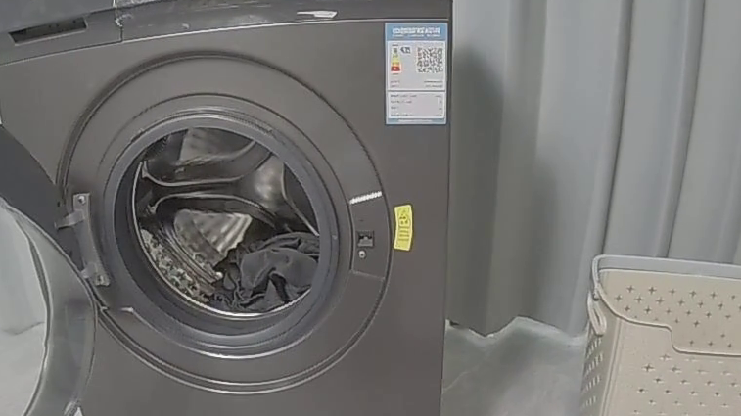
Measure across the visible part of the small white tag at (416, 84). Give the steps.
Actual size ≈ 11.1 cm
Edge pixels: (416, 23), (416, 123)
Size in pixels = 123 - 23 = 100 px
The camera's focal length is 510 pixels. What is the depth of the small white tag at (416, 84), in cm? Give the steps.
Depth = focal length * actual size / size in pixels = 510 * 11.1 / 100 = 56.6 cm
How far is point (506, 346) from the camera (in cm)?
128.8
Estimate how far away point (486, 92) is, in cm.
107.8
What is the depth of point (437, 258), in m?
0.625
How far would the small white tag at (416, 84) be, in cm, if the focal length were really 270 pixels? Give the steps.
Depth = focal length * actual size / size in pixels = 270 * 11.1 / 100 = 30.0 cm
